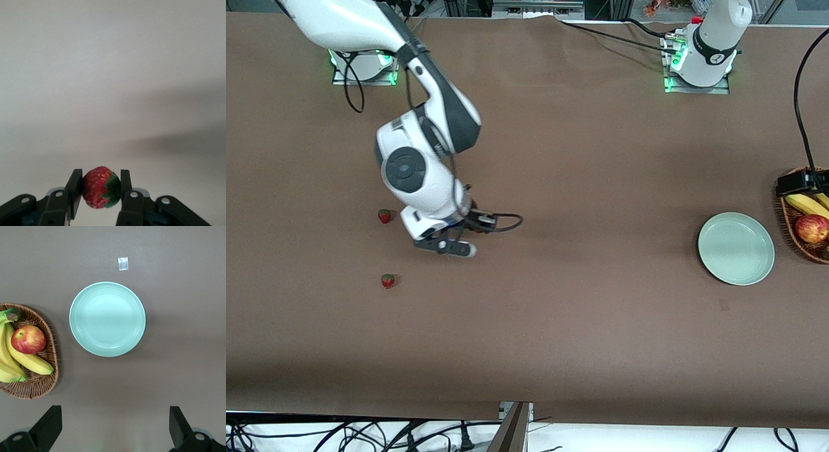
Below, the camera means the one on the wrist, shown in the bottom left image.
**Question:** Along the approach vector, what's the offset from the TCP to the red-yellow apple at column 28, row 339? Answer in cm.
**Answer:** Around 27.4 cm to go.

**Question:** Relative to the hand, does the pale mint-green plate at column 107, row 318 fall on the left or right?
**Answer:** That's left.

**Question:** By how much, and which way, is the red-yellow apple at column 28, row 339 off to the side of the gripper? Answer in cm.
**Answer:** Approximately 22.7 cm left.

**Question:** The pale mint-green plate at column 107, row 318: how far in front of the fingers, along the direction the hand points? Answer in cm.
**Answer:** Something like 33.6 cm.

